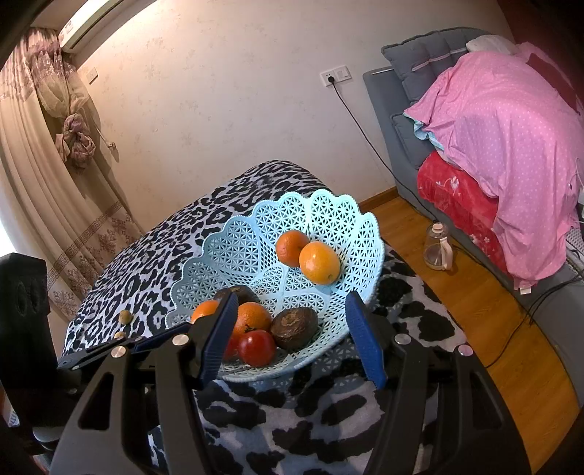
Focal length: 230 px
From the camera, how far is pixel (145, 299)? Use centimetres. A rough figure will do. Tell me briefly.

About 34 cm.

How far does pixel (339, 403) sit from pixel (145, 299)? Use centimetres. A rough figure will do. Tell me briefly.

Looks like 37 cm.

Now find how far pixel (242, 339) is from pixel (255, 415). Use centimetres. A rough figure will do. Answer in a sentence.

The distance is about 6 cm.

What's the distance to pixel (242, 339) from the camera position? Use centimetres. A rough figure will do. Tell me briefly.

15 cm or so.

please estimate depth for pixel (339, 403)
Use centimetres. A rough figure will do. Tell me briefly.

Looks like 12 cm.

